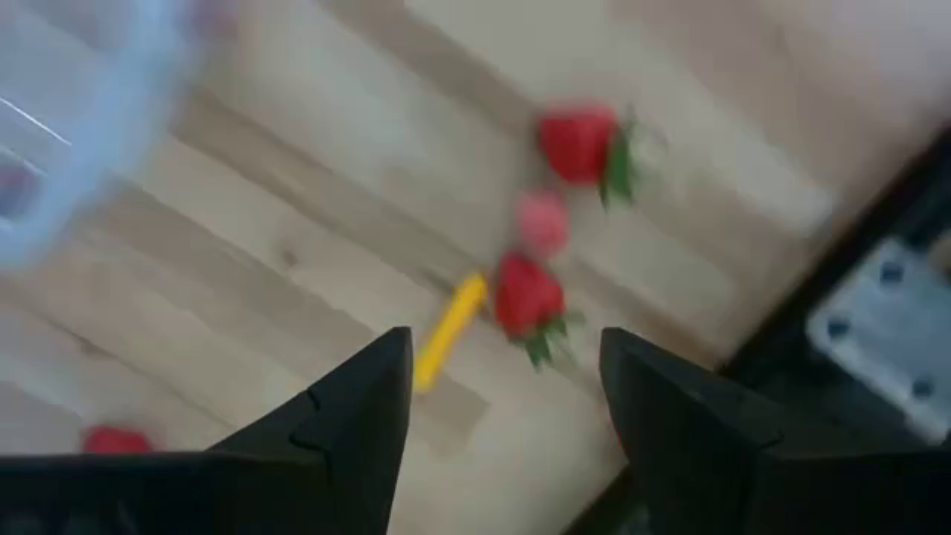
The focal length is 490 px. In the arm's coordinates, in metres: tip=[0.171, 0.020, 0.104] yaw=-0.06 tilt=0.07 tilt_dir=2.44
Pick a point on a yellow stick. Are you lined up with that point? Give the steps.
Yellow stick: at (467, 302)
Spot straight below the gripper: (511, 225)
Error right in the image ≈ -0.019 m
Error up in the image ≈ -0.034 m
Image right, in the arm's axes = (cos(yaw), sin(yaw)) = (cos(-0.06), sin(-0.06)) = (0.998, -0.060)
Image up, in the arm's axes = (-sin(yaw), cos(yaw)) = (0.060, 0.998)
Move = error right × image right + error up × image up = -0.019 × (0.998, -0.060) + (-0.034) × (0.060, 0.998) = (-0.021, -0.033) m
Target = tip + move = (0.171, 0.020) + (-0.021, -0.033) = (0.150, -0.013) m
Distance to move = √((-0.021)² + (-0.033)²) = 0.039 m
Lined up (within 0.02 m)? 0.039 ≥ 0.02, so no
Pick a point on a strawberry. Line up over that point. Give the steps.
Strawberry: at (583, 131)
Spot straight below the gripper: (511, 225)
Error right in the image ≈ 0.026 m
Error up in the image ≈ 0.043 m
Image right, in the arm's axes = (cos(yaw), sin(yaw)) = (cos(-0.06), sin(-0.06)) = (0.998, -0.060)
Image up, in the arm's axes = (-sin(yaw), cos(yaw)) = (0.060, 0.998)
Move = error right × image right + error up × image up = 0.026 × (0.998, -0.060) + 0.043 × (0.060, 0.998) = (0.029, 0.041) m
Target = tip + move = (0.171, 0.020) + (0.029, 0.041) = (0.200, 0.061) m
Distance to move = √(0.029² + 0.041²) = 0.050 m
Lined up before the move (within 0.02 m)? 0.050 ≥ 0.02, so no
